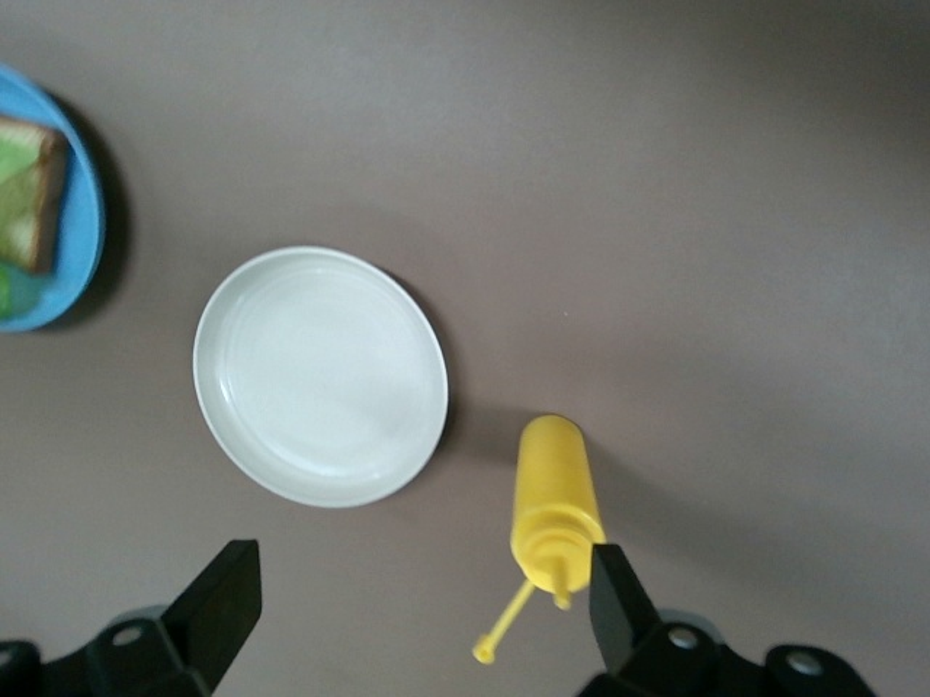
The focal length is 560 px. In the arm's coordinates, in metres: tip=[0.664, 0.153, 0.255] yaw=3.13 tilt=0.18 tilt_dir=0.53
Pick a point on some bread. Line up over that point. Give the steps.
Bread: pixel (34, 151)
Where the gripper would land: (504, 360)
Offset right in the image ≈ -0.344 m
Offset up in the image ≈ 0.153 m
Image right, in the arm's axes = (cos(yaw), sin(yaw)) = (cos(3.13), sin(3.13)) = (-1.000, 0.012)
Image up, in the arm's axes = (-sin(yaw), cos(yaw)) = (-0.012, -1.000)
Move = offset right × image right + offset up × image up = -0.344 × (-1.000, 0.012) + 0.153 × (-0.012, -1.000) = (0.342, -0.157) m
New position = tip + move = (0.664, 0.153) + (0.342, -0.157) = (1.006, -0.004) m
Length of the move = √(0.342² + (-0.157)²) = 0.376 m
Already lined up (within 0.02 m)? 0.376 ≥ 0.02, so no
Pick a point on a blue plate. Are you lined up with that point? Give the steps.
Blue plate: pixel (79, 246)
Where the gripper would land: (504, 360)
Offset right in the image ≈ -0.336 m
Offset up in the image ≈ 0.085 m
Image right, in the arm's axes = (cos(yaw), sin(yaw)) = (cos(3.13), sin(3.13)) = (-1.000, 0.012)
Image up, in the arm's axes = (-sin(yaw), cos(yaw)) = (-0.012, -1.000)
Move = offset right × image right + offset up × image up = -0.336 × (-1.000, 0.012) + 0.085 × (-0.012, -1.000) = (0.335, -0.089) m
New position = tip + move = (0.664, 0.153) + (0.335, -0.089) = (0.999, 0.064) m
Length of the move = √(0.335² + (-0.089)²) = 0.347 m
Lined up (within 0.02 m)? 0.347 ≥ 0.02, so no
